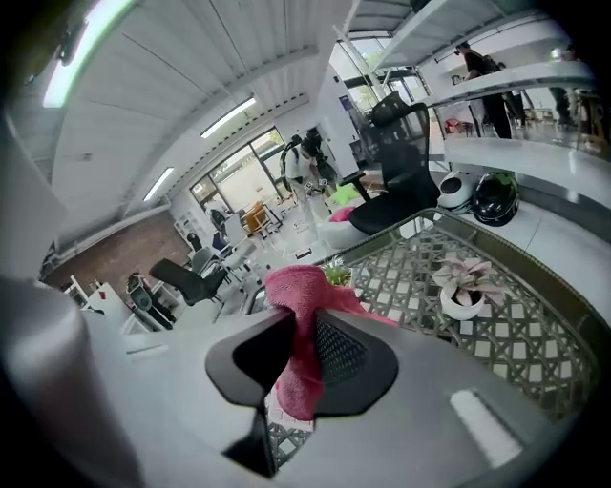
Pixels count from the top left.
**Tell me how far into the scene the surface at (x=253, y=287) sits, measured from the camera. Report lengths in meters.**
1.78m

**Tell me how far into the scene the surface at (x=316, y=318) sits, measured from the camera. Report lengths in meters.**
0.09m

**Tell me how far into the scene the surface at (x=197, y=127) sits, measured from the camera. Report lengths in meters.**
2.07m

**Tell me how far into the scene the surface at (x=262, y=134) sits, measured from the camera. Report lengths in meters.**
3.66m

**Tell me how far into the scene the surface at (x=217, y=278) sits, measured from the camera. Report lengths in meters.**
1.43m

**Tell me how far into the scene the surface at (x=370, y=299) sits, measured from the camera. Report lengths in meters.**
0.25m

